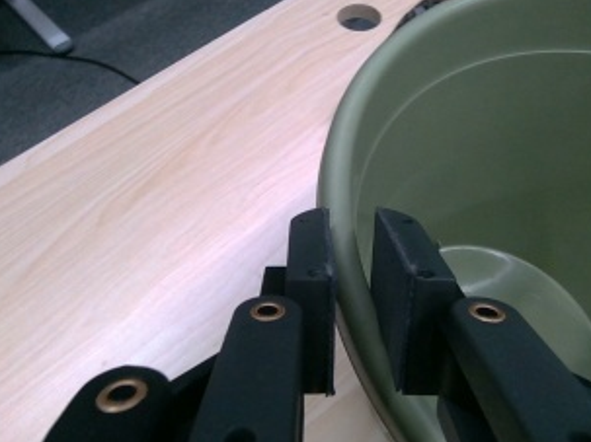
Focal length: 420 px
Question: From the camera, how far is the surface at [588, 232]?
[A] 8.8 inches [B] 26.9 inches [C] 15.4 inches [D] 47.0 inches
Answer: [A] 8.8 inches

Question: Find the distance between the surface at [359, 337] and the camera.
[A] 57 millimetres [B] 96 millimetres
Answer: [B] 96 millimetres

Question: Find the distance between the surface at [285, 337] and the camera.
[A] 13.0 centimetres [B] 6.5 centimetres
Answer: [B] 6.5 centimetres

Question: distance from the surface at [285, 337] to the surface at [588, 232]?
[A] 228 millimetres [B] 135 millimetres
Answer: [A] 228 millimetres

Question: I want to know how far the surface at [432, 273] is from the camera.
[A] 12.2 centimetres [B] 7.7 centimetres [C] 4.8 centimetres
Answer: [B] 7.7 centimetres

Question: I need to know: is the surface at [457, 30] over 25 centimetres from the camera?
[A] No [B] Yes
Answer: [A] No

